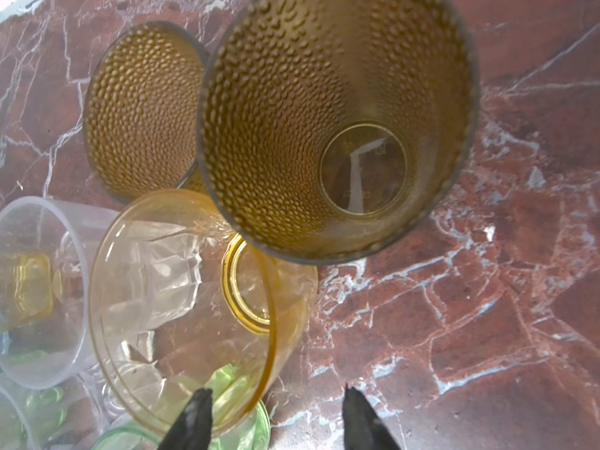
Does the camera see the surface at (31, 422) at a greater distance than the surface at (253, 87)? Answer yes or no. Yes.
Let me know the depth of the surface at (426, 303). 17.0 centimeters.
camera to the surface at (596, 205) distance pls 14.9 centimeters.
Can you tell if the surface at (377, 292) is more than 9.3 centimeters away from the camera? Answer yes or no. Yes.
